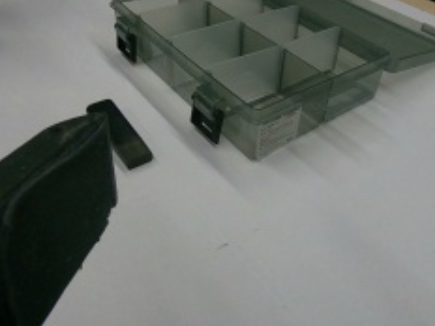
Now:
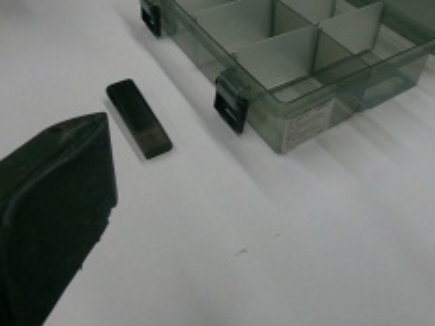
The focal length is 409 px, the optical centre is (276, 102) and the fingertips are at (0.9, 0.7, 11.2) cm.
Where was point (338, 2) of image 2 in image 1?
[300, 29]
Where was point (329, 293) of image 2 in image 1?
[307, 278]
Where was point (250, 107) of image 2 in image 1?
[224, 120]
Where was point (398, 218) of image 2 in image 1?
[365, 211]
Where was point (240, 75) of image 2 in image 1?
[216, 88]
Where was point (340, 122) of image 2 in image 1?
[307, 132]
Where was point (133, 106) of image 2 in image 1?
[113, 122]
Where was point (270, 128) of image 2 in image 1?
[244, 138]
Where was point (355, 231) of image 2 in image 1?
[327, 224]
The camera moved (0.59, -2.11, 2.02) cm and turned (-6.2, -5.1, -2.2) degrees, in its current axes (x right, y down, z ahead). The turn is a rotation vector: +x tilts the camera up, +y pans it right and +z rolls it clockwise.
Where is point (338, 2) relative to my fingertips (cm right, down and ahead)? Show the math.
Same point in image 1: (300, 29)
Lens distortion: small
Corrected for the turn = (300, 29) rotated by (6.2, 5.1, 2.2) degrees = (342, -17)
Disparity in y = -17 − 2 = -19 px
Pixels from centre = -17 − 102 = -119 px
Depth = (focal length × move down − pixels from centre × move ahead) / disparity = (409 × (-2.11) − (-119) × 2.02) / (-19) = (-862.99 − (-240.38)) / (-19) = -622.61 / (-19) = 32.8 cm
Right of the camera = (x − centre x) × depth / focal length = (338 − 276) × 32.8 / 409 = 5.0 cm
Down from the camera = (y − centre y) × depth / focal length = (2 − 102) × 32.8 / 409 = -8.0 cm
Offset = (right, down, depth) − fingertips = (5.0, -8.0, 32.8) − (0.9, 0.7, 11.2) = (4.1, -8.7, 21.6) cm
Is that point where the fingertips would close? no
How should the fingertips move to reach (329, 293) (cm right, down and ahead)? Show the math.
Same point in image 1: (307, 278)
Lens distortion: small
Corrected for the turn = (307, 278) rotated by (6.2, 5.1, 2.2) degrees = (336, 231)
Disparity in y = 231 − 293 = -62 px
Pixels from centre = 231 − 102 = 129 px
Depth = (focal length × move down − pixels from centre × move ahead) / disparity = (409 × (-2.11) − 129 × 2.02) / (-62) = (-862.99 − 260.58) / (-62) = -1123.57 / (-62) = 18.1 cm
Right of the camera = (x − centre x) × depth / focal length = (329 − 276) × 18.1 / 409 = 2.3 cm
Down from the camera = (y − centre y) × depth / focal length = (293 − 102) × 18.1 / 409 = 8.5 cm
Offset = (right, down, depth) − fingertips = (2.3, 8.5, 18.1) − (0.9, 0.7, 11.2) = (1.4, 7.8, 6.9) cm
Is that point where the fingertips would close? no
